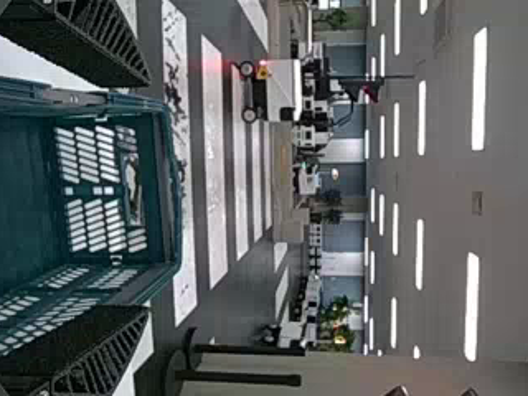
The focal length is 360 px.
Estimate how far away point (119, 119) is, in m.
0.414
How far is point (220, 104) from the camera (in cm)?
354.2
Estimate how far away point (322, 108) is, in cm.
987.6
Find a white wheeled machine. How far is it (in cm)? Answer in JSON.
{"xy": [271, 76], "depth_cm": 424.7}
